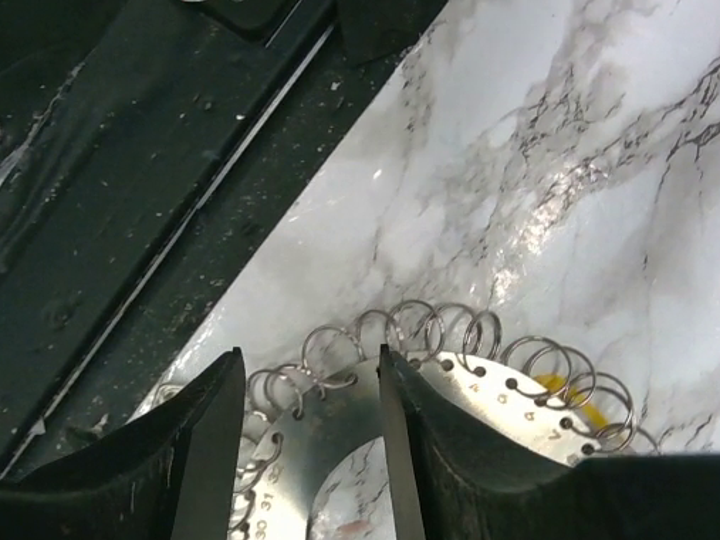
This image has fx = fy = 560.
Prompt: Straight-line distance, the spot at pixel x=250, y=265 to the spot at pixel x=215, y=100? Report lengths in centimeters. Write numbers in words.
Response: Six centimetres.

Prompt: I'd like the distance from the camera to the yellow-headed key at x=567, y=391. Report lengths in centimeters. Write numbers in words.
Response: Twenty centimetres.

Prompt: Depth of the spot at pixel x=222, y=262 from the viewer? Report lengths in centimeters. Write numbers in words.
Response: Twenty-one centimetres.

Prompt: please estimate depth for the spot at pixel x=384, y=191
Report lengths in centimeters. Write numbers in words.
Response: Twenty centimetres.

Prompt: Say the depth of the spot at pixel x=215, y=100. Report lengths in centimeters. Write numbers in words.
Response: Twenty-one centimetres.

Prompt: What's the z-distance of the spot at pixel x=347, y=148 from the camera? Report lengths in centimeters. Write numbers in words.
Response: Twenty centimetres.

Prompt: Could you estimate how far the spot at pixel x=426, y=365 is from the camera? Report lengths in centimeters. Write numbers in words.
Response: Twenty centimetres.

